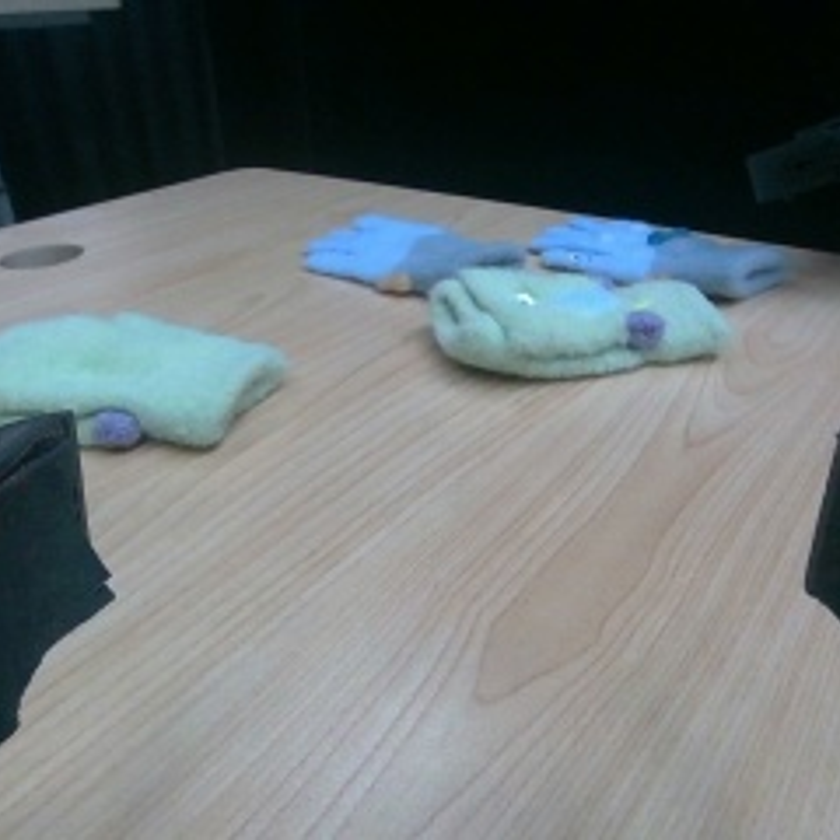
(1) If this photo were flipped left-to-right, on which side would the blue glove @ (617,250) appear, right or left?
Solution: left
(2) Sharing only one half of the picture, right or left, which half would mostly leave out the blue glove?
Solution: left
